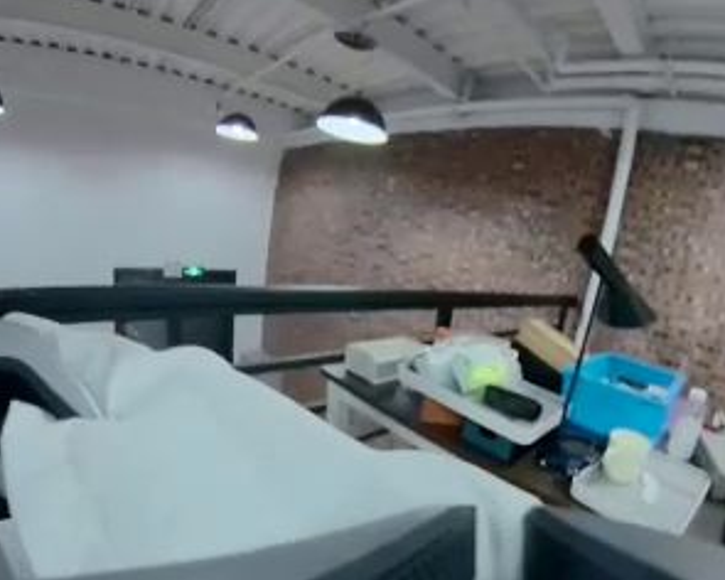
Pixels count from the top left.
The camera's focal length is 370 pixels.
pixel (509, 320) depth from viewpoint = 304 cm
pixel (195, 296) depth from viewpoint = 97 cm
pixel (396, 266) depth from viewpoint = 424 cm
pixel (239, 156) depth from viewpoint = 611 cm
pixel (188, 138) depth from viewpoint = 553 cm
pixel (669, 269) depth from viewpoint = 198 cm
